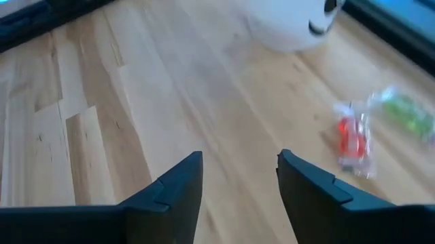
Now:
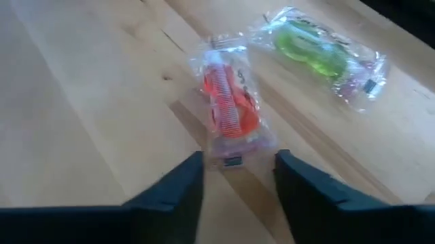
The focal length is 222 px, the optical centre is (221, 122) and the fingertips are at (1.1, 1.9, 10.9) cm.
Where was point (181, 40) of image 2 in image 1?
[325, 97]
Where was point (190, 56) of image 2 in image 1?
[332, 108]
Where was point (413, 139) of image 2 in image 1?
out of view
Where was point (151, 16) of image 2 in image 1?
[303, 80]
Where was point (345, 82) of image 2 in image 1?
[430, 137]
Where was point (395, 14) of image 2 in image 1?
out of view
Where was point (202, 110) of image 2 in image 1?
[336, 138]
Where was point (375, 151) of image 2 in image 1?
out of view
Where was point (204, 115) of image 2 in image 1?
[337, 141]
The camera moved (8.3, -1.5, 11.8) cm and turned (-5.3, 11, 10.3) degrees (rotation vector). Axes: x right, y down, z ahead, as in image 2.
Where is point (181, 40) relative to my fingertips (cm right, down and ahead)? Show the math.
Same point in image 1: (325, 97)
Lens distortion: small
Corrected for the turn = (325, 97) rotated by (5.3, -11, -10.3) degrees = (271, 65)
Parallax in x = 271 − 181 = 90 px
Pixels from centre = 271 − 221 = 50 px
Depth = (focal length × move right − pixels from centre × move ahead) ÷ parallax = (222 × 8.3 − 50 × 11.8) ÷ 90 = (1842.6 − 590) ÷ 90 = 1252.6 ÷ 90 = 13.9 cm
Right of the camera = (x − centre x) × depth ÷ focal length = (181 − 221) × 13.9 ÷ 222 = -2.5 cm
Down from the camera = (y − centre y) × depth ÷ focal length = (40 − 122) × 13.9 ÷ 222 = -5.1 cm
From the fingertips = (right, down, depth) − fingertips = (-2.5, -5.1, 13.9) − (1.1, 1.9, 10.9) = (-3.6, -7.0, 3.0) cm
Between the fingers? no
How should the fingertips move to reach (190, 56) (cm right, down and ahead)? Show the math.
Same point in image 1: (332, 108)
Lens distortion: small
Corrected for the turn = (332, 108) rotated by (5.3, -11, -10.3) degrees = (278, 74)
Parallax in x = 278 − 190 = 88 px
Pixels from centre = 278 − 221 = 57 px
Depth = (focal length × move right − pixels from centre × move ahead) ÷ parallax = (222 × 8.3 − 57 × 11.8) ÷ 88 = (1842.6 − 672.6) ÷ 88 = 1170 ÷ 88 = 13.3 cm
Right of the camera = (x − centre x) × depth ÷ focal length = (190 − 221) × 13.3 ÷ 222 = -1.9 cm
Down from the camera = (y − centre y) × depth ÷ focal length = (56 − 122) × 13.3 ÷ 222 = -4.0 cm
From the fingertips = (right, down, depth) − fingertips = (-1.9, -4.0, 13.3) − (1.1, 1.9, 10.9) = (-3.0, -5.9, 2.4) cm
Between the fingers? no
